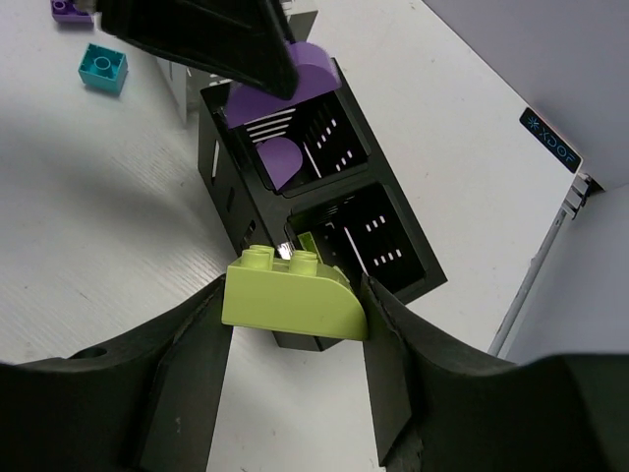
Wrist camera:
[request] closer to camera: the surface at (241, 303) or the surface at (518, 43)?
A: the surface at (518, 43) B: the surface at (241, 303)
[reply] B
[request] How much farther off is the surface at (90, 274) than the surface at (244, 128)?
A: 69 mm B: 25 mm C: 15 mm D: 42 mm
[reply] A
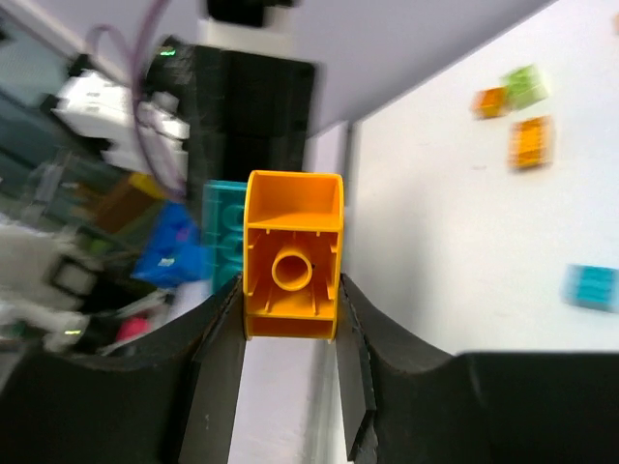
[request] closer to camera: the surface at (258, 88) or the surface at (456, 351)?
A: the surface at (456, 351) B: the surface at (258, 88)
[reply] A
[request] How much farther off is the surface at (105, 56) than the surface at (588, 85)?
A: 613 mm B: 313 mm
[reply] B
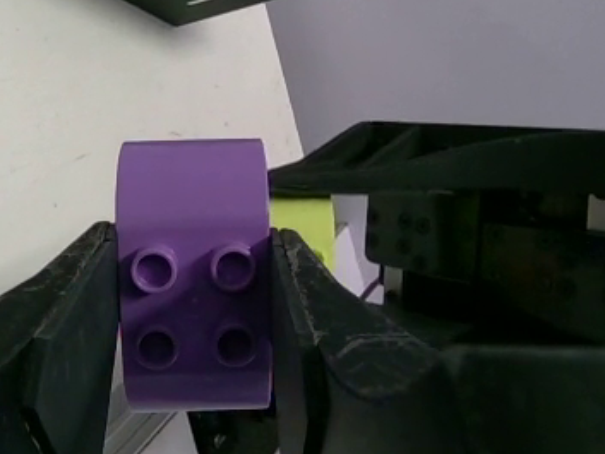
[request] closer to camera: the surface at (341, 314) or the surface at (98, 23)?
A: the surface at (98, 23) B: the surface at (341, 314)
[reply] B
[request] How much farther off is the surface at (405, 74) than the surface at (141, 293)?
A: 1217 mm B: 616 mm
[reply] B
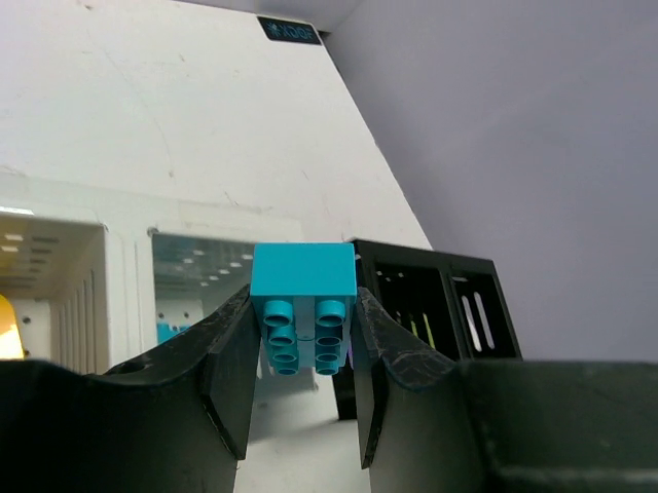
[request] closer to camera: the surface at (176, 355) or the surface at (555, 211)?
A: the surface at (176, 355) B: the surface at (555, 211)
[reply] A
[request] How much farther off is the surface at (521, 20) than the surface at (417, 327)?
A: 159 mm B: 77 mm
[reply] A
